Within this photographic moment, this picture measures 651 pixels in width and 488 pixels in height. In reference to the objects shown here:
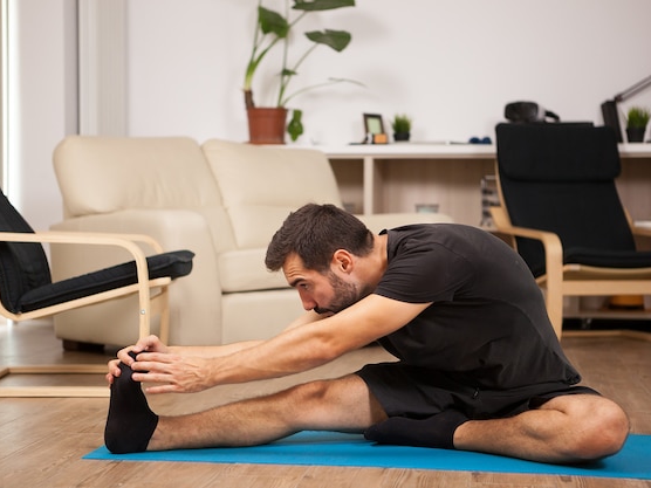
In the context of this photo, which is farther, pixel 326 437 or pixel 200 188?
pixel 200 188

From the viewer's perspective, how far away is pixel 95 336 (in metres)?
4.20

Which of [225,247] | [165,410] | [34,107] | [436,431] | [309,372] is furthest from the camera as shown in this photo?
[34,107]

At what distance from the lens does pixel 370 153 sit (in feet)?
18.1

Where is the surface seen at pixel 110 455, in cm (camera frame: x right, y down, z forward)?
(-50, 49, 243)

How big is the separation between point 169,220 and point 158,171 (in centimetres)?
69

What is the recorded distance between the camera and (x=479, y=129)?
5845 mm

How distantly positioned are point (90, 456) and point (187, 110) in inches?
155

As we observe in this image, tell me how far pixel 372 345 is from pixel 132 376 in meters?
2.33

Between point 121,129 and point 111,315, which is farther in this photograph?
point 121,129

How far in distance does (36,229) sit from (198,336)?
75.2 inches

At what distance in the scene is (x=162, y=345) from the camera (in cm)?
229

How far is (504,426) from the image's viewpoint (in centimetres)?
237

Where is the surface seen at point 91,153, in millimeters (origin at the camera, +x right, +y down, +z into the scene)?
(-958, -370, 4308)

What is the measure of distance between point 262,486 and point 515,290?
2.27ft

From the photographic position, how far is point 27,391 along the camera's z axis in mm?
3308

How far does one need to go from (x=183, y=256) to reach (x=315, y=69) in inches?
107

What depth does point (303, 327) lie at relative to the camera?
2187 millimetres

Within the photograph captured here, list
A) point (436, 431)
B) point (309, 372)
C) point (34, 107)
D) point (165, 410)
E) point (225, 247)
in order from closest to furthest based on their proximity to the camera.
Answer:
point (436, 431)
point (165, 410)
point (309, 372)
point (225, 247)
point (34, 107)

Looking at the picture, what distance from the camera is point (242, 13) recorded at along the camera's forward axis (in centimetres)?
607

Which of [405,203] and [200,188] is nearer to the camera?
[200,188]

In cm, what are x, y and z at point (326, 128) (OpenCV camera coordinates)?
(0, -66, 601)

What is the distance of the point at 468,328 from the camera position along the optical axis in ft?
7.54
